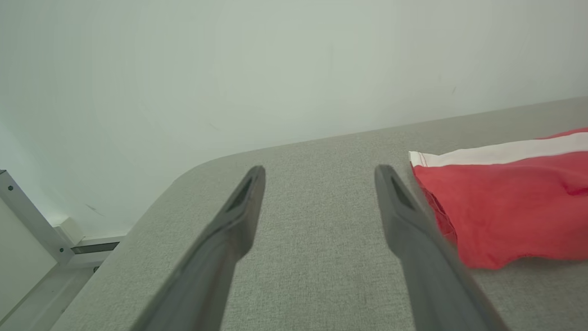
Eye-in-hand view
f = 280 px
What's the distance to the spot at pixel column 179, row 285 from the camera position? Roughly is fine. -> 7 centimeters
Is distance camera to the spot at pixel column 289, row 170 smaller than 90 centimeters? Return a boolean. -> True
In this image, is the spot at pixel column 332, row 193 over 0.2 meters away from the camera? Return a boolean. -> True
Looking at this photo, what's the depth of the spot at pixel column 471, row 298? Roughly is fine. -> 6 centimeters
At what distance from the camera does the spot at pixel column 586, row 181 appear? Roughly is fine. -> 22 centimeters
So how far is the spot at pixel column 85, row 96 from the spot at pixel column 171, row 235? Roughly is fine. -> 58 centimeters
